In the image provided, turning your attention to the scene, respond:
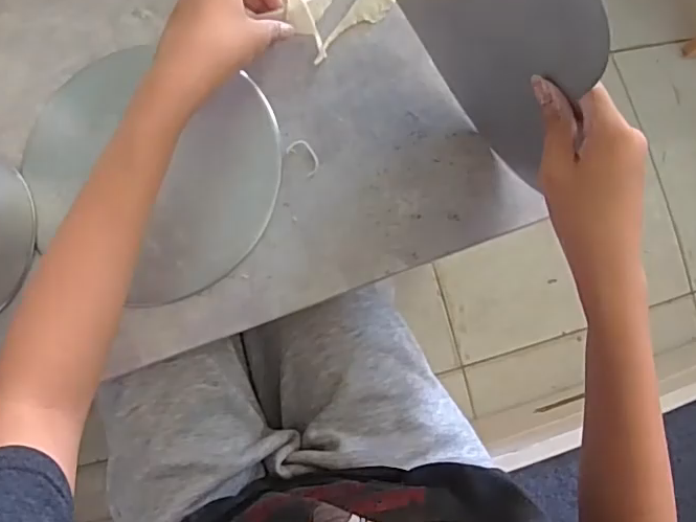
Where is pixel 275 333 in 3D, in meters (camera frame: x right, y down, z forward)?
(-0.058, 0.059, 0.517)

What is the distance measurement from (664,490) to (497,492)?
0.361 feet

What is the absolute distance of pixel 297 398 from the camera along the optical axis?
500mm

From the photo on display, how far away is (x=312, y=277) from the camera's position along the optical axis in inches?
16.98

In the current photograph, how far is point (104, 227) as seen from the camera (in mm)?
318

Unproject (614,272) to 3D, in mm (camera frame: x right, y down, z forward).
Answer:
(142, 4, 322)

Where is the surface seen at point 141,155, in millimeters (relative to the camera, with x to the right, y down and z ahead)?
(-109, -58, 328)

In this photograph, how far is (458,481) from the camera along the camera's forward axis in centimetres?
39.8

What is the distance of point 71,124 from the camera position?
1.451ft

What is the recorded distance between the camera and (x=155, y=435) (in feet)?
1.43

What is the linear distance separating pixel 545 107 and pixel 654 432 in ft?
0.65

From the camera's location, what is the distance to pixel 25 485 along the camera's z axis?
0.25m

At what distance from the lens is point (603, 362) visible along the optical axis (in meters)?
0.34

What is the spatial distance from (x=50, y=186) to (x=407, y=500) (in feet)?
1.09

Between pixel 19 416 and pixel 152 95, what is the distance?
184 millimetres

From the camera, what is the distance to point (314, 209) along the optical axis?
43.6cm
